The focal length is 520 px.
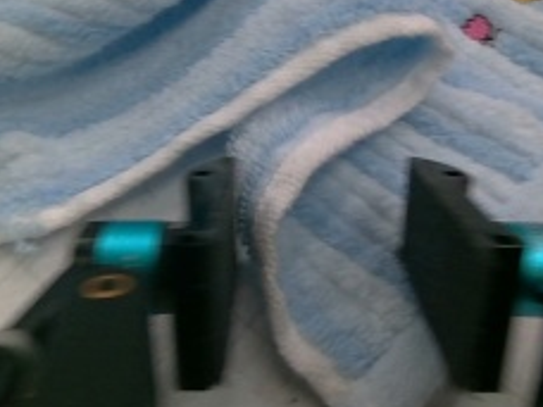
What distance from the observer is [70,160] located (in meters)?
0.11

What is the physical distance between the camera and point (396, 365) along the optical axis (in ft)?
0.33

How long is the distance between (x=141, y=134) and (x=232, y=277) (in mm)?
36

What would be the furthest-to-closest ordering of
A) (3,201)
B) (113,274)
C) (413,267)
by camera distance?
1. (3,201)
2. (413,267)
3. (113,274)

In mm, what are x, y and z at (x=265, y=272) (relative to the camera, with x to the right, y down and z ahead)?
(-1, 14, 105)

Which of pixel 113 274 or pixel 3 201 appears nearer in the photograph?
pixel 113 274

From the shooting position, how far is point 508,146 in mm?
126

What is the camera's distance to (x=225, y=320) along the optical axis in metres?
0.08

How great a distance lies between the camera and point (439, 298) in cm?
8.2

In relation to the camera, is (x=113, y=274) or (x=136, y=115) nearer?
(x=113, y=274)

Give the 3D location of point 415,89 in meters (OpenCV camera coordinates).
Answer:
(0.031, -0.025, 0.110)

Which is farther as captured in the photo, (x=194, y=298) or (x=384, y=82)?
(x=384, y=82)

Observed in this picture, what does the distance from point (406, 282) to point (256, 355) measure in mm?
33

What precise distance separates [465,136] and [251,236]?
0.06 m

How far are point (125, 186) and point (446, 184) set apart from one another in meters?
0.06

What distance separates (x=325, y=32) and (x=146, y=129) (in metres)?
0.04

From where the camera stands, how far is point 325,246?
0.11 m

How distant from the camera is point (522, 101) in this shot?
0.13 m

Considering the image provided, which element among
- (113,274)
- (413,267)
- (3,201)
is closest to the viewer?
(113,274)

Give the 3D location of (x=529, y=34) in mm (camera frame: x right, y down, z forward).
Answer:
(74, -48, 144)

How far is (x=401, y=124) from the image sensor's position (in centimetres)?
12.6

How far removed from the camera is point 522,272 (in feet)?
0.23
